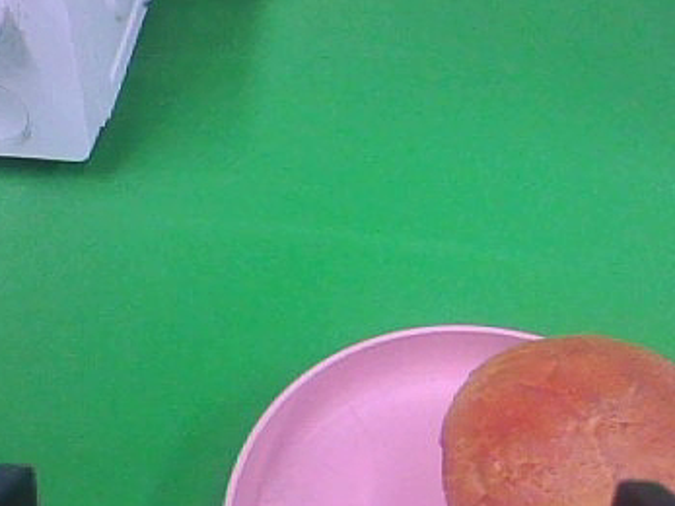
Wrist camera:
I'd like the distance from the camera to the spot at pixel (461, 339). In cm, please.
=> 43.9
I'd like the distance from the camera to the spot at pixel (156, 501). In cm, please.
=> 39.7
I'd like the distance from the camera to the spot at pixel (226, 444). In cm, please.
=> 41.9
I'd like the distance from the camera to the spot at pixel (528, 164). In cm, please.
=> 57.7
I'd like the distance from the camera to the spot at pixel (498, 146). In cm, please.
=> 58.7
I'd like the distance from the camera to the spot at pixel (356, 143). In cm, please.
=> 58.2
